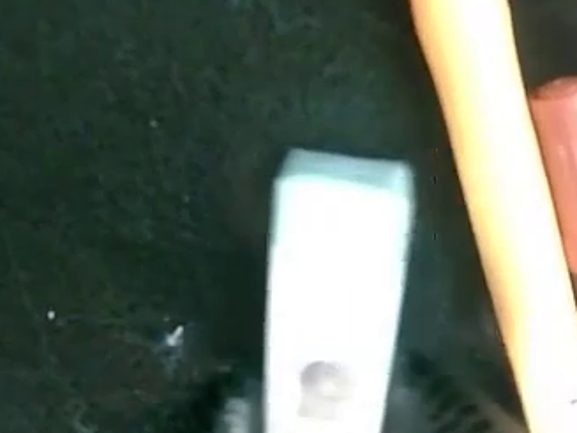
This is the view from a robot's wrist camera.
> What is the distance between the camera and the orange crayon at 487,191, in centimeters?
I'd estimate 11.9 cm.
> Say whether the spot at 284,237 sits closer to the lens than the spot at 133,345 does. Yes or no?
Yes
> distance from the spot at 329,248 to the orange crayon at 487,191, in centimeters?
About 2.6 cm apart.
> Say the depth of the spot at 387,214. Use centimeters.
The spot at 387,214 sits about 11.3 cm away.
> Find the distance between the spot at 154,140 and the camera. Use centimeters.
13.0 cm from the camera.
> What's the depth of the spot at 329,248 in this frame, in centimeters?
I'd estimate 11.3 cm.
